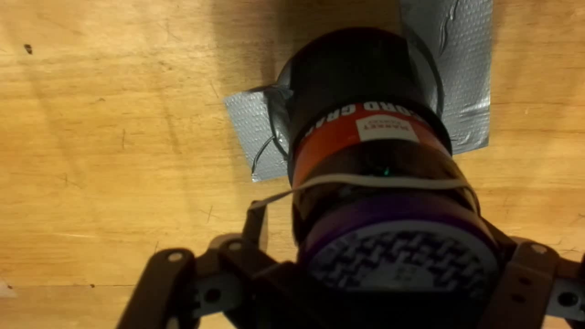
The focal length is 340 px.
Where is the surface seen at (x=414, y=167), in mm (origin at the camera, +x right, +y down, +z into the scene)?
(40, 1, 111)

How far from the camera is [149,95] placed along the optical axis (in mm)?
221

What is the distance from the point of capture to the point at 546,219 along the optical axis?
27.0cm

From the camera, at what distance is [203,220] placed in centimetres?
28.2

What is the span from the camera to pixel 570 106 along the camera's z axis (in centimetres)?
21.7

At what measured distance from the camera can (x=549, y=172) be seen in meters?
0.245

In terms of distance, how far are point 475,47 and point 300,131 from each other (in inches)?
4.90

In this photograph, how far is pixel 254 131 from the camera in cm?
23.3

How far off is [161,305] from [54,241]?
283mm

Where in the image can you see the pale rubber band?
[365, 181]

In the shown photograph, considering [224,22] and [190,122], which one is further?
[190,122]

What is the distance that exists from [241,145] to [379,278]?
0.517 feet

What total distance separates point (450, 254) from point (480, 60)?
15.1 cm

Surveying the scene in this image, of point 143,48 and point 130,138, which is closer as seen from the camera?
point 143,48

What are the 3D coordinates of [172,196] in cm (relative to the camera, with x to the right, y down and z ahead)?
(-9.7, 2.4, 26.8)

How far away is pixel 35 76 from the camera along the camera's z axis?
0.216 meters

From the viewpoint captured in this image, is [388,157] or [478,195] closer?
[388,157]

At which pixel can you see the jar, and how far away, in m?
(329,148), 0.130 m

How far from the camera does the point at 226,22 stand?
19.4 cm
